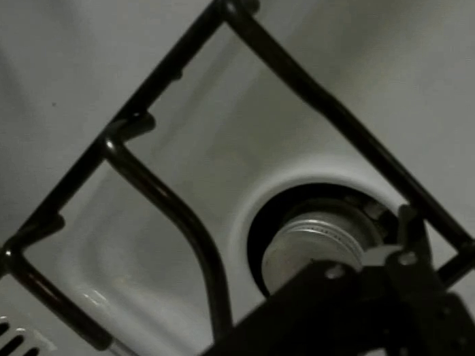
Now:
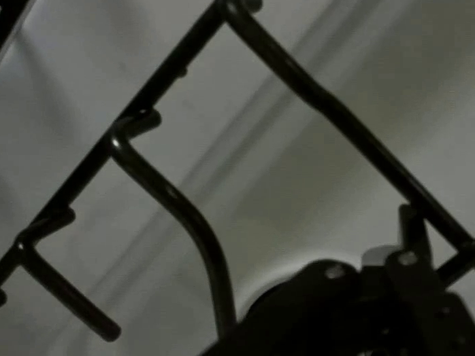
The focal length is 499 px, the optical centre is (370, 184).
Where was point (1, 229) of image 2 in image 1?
[13, 123]
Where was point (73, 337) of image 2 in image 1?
[84, 240]
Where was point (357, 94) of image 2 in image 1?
out of view
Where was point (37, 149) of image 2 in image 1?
[42, 36]
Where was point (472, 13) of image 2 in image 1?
out of view
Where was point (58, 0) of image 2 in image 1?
out of view
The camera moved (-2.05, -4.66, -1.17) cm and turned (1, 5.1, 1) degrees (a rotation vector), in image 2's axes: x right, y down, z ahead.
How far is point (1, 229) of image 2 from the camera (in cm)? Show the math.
Same point in image 1: (13, 123)
Lens distortion: small
Without the rotation = (13, 123) rotated by (-1, -5.1, -1) degrees = (-59, 135)
Parallax in y = 135 - 229 = -94 px
Pixels from centre = 135 - 184 = -49 px
Depth = (focal length * move down - pixels from centre * move ahead) / parallax = (499 * (-4.66) - (-49) * (-1.17)) / (-94) = (-2325.34 - 57.33) / (-94) = -2382.67 / (-94) = 25.3 cm
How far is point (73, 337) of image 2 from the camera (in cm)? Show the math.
Same point in image 1: (84, 240)
Lens distortion: small
Without the rotation = (84, 240) rotated by (-1, -5.1, -1) degrees = (22, 258)
Parallax in y = 258 - 337 = -79 px
Pixels from centre = 258 - 184 = 74 px
Depth = (focal length * move down - pixels from centre * move ahead) / parallax = (499 * (-4.66) - 74 * (-1.17)) / (-79) = (-2325.34 - (-86.58)) / (-79) = -2238.76 / (-79) = 28.3 cm
